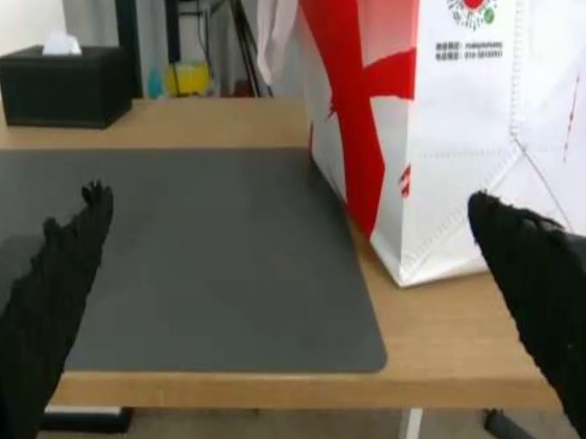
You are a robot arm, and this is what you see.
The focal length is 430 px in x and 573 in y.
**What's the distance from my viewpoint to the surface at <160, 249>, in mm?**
454 mm

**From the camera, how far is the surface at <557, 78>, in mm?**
386 mm

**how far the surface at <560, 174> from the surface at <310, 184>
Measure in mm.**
282 mm

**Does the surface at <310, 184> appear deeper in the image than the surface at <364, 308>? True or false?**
true

